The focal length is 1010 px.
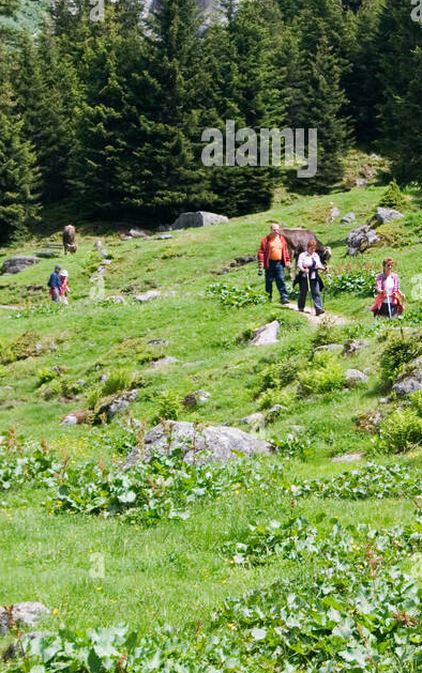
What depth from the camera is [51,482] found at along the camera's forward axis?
17.9 meters

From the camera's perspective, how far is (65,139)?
234ft

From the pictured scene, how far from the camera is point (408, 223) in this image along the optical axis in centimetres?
3697

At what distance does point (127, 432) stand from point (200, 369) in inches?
168

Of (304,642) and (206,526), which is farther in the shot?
(206,526)

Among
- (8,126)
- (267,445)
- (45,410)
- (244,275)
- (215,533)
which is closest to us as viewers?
(215,533)

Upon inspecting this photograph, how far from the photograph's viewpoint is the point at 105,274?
140 ft

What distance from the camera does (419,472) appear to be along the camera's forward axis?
50.4 feet

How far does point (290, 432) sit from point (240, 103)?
49893mm

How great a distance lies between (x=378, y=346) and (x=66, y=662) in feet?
42.6

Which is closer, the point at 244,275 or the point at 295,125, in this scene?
the point at 244,275

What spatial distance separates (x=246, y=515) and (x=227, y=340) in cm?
1190

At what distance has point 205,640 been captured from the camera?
1042 cm

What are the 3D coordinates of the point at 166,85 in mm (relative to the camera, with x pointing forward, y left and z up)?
(62874, 2869, 15945)

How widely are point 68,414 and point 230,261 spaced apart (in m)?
17.6

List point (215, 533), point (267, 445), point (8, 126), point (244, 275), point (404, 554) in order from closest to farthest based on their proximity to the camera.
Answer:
point (404, 554) < point (215, 533) < point (267, 445) < point (244, 275) < point (8, 126)

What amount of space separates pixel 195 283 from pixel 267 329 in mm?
12274

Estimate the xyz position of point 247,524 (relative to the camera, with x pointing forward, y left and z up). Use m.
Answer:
(14.24, -0.51, -2.54)

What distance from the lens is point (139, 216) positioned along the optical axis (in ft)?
201

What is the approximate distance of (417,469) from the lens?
15509mm

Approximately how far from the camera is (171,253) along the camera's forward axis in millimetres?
44012

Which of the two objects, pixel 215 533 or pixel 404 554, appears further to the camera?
pixel 215 533

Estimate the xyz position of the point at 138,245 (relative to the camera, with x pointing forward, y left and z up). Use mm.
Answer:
(47980, 3435, 4334)
